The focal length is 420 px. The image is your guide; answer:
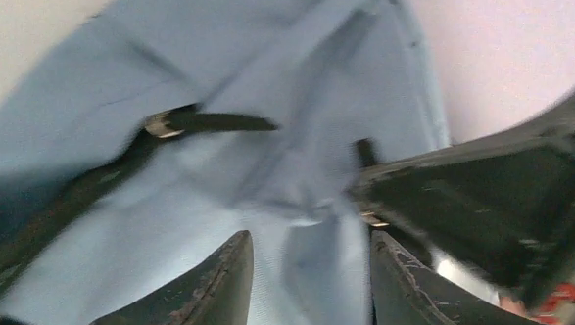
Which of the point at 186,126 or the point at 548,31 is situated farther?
the point at 548,31

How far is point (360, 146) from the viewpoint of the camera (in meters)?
0.203

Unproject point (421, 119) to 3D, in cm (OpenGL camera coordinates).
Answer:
(8.8, 2.8, -27.3)

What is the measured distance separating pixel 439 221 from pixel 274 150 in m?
0.092

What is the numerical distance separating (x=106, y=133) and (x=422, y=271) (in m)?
0.139

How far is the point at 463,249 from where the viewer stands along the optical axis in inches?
6.79

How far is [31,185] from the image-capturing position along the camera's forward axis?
0.170m

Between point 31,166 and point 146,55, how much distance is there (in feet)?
0.229

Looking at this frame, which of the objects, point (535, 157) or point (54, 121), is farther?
point (54, 121)

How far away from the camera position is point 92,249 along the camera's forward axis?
6.92 inches

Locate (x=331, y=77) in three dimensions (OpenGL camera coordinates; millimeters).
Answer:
(27, 50, -254)

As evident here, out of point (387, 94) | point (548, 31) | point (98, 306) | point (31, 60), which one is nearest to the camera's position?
point (98, 306)

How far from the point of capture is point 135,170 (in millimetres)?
186

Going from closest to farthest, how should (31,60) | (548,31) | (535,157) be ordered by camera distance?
(535,157)
(31,60)
(548,31)

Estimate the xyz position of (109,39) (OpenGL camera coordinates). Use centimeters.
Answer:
(-8.0, 5.5, -19.9)

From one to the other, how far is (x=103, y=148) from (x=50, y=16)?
80 millimetres

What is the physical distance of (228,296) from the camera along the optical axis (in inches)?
4.04

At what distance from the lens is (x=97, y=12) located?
0.224 m

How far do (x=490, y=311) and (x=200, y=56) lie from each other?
178 millimetres

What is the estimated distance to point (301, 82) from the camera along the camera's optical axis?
0.781 ft

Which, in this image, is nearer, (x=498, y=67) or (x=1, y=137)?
(x=1, y=137)

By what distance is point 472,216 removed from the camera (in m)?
0.169

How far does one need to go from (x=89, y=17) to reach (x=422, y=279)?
0.208m
